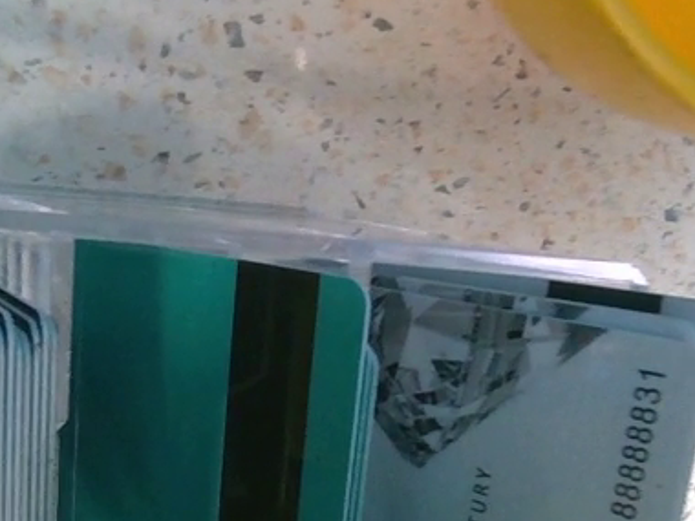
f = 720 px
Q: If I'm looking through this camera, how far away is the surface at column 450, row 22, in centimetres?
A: around 14.4 cm
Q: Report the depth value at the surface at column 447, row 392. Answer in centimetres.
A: around 8.8 cm
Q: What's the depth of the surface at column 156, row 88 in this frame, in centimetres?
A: around 12.8 cm
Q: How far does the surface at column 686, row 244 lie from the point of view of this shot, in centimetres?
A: around 16.8 cm
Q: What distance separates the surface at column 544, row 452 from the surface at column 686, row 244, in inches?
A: around 4.0 in
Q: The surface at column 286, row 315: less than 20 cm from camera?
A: yes
